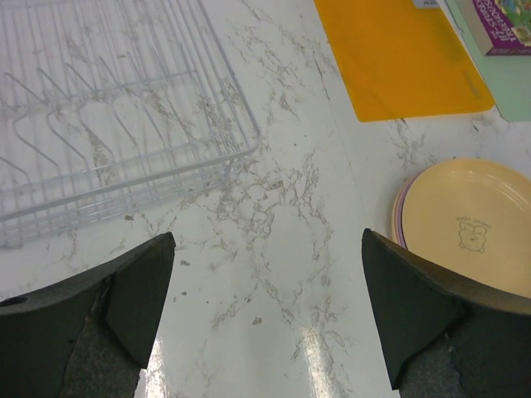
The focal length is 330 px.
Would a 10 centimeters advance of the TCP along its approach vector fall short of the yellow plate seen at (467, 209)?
yes
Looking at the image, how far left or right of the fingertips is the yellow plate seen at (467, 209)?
right 272 millimeters
